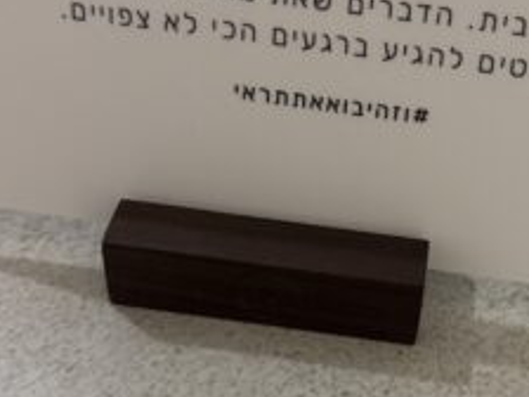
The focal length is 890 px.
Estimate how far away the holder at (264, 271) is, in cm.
16.1
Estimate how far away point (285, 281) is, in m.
0.153
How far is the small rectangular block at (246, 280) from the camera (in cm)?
16.1
